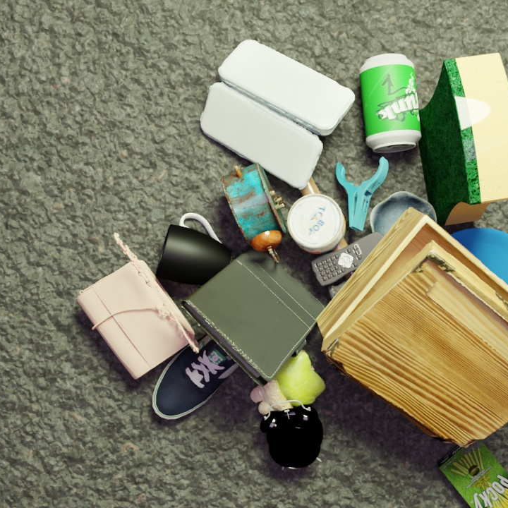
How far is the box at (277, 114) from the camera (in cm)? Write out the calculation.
Endpoints: (218, 67), (332, 131)
Actual span ≈ 20.1 cm
Span in the image = √((332 − 218)² + (131 − 67)²) = 131 px
Focal length ≈ 650 px
Distance from the camera = focal length × actual span / span in the image = 650 × 20.1 / 131 = 99.7 cm
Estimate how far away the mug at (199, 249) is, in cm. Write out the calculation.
Endpoints: (157, 277), (214, 231)
Actual span ≈ 11.2 cm
Span in the image = √((214 − 157)² + (277 − 231)²) = 73 px
Distance from the camera = focal length × actual span / span in the image = 650 × 11.2 / 73 = 99.7 cm
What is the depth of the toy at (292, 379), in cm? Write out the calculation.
Endpoints: (260, 413), (314, 368)
Actual span ≈ 11.1 cm
Span in the image = √((314 − 260)² + (413 − 368)²) = 70 px
Distance from the camera = focal length × actual span / span in the image = 650 × 11.1 / 70 = 103.1 cm
